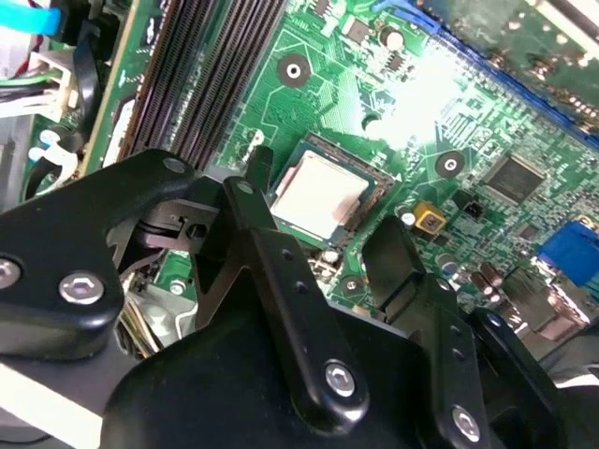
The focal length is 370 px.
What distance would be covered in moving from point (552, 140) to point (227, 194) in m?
0.135

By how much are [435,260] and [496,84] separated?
0.084m

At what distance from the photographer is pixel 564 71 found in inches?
3.39

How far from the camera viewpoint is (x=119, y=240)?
86 mm

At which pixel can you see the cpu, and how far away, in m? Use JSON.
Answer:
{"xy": [318, 198], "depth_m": 0.159}

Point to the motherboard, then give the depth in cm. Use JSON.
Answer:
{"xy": [421, 79], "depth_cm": 13.9}

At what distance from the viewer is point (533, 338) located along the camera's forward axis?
178mm

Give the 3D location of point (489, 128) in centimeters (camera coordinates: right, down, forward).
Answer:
(7.7, -3.8, 14.9)

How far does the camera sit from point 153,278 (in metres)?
0.180

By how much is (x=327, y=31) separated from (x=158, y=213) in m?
0.086

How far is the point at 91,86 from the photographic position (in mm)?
106

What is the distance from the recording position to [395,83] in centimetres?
14.0

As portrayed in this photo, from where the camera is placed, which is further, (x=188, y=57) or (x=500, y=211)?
(x=500, y=211)

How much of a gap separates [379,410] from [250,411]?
0.027 m

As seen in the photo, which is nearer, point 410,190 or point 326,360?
point 326,360

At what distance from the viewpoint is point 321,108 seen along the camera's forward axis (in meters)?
0.145

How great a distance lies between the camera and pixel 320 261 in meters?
0.180

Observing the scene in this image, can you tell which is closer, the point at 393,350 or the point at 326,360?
the point at 326,360

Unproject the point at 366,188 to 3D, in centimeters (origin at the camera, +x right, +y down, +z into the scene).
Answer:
(2.9, -1.4, 15.9)
